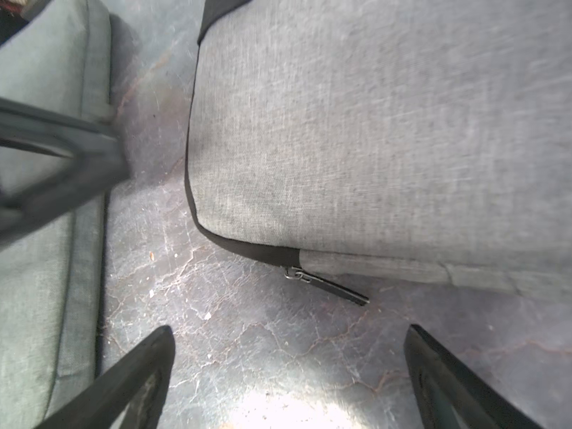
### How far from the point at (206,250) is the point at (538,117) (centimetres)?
Roughly 17.2 centimetres

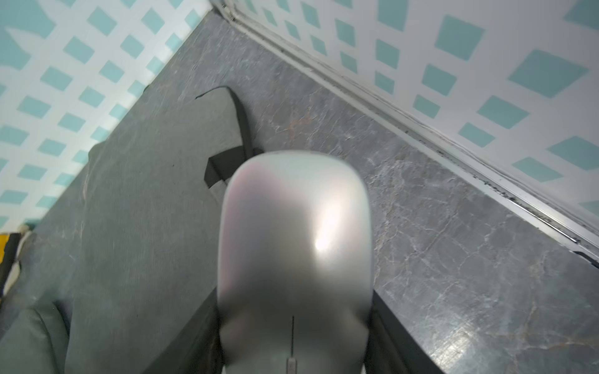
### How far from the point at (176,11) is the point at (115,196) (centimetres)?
Roughly 36.4 centimetres

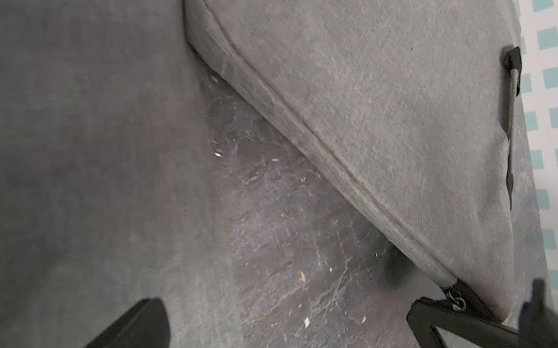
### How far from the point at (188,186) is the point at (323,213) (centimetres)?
Roughly 11.3 centimetres

